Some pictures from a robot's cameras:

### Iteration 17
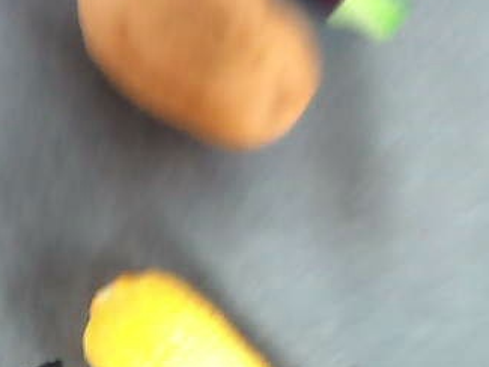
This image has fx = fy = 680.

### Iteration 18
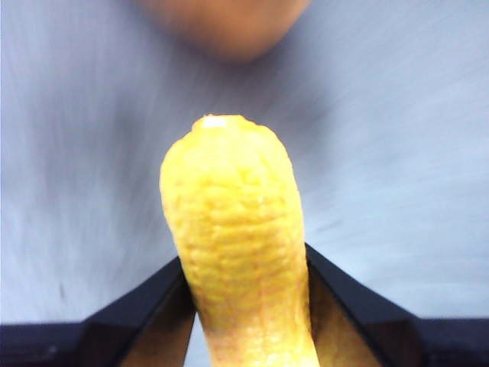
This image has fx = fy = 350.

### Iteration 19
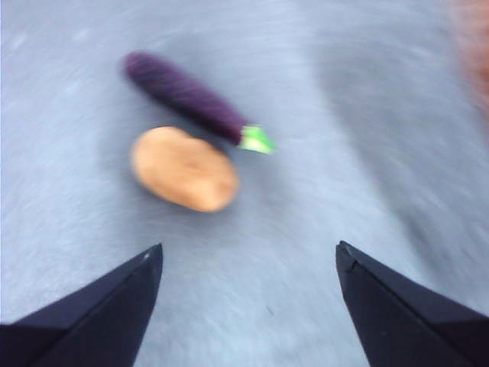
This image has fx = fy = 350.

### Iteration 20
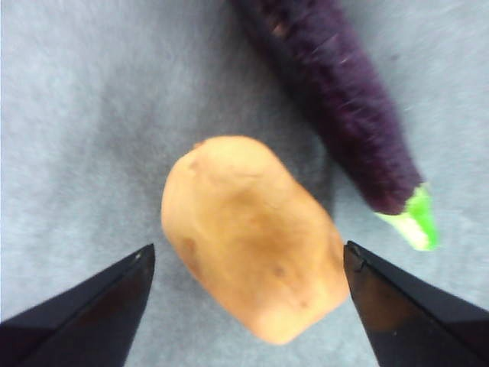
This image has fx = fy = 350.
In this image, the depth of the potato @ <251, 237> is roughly 130mm.
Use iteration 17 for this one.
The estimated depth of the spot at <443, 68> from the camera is 332mm.
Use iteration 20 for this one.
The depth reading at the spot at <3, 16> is 166mm.
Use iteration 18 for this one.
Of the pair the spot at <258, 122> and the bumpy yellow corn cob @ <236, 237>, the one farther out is the spot at <258, 122>.
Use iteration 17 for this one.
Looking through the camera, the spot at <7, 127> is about 282mm away.
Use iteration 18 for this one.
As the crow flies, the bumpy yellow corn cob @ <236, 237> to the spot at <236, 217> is 6mm.
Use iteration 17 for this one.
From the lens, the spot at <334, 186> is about 303mm away.
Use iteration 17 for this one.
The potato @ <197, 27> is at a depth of 251mm.
